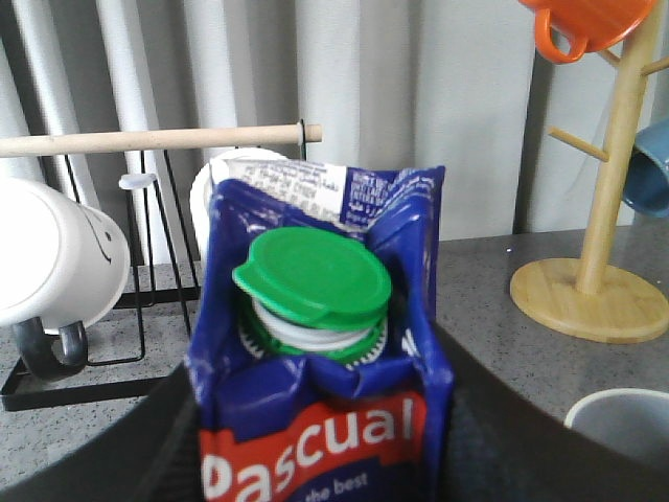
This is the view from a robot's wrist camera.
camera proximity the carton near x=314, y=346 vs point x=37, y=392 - The carton near x=314, y=346
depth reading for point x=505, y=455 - 2.5 inches
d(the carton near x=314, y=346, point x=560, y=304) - 16.3 inches
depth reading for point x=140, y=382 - 14.5 inches
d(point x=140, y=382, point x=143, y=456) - 13.1 inches
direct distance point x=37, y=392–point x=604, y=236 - 18.0 inches
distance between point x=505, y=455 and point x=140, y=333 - 15.9 inches
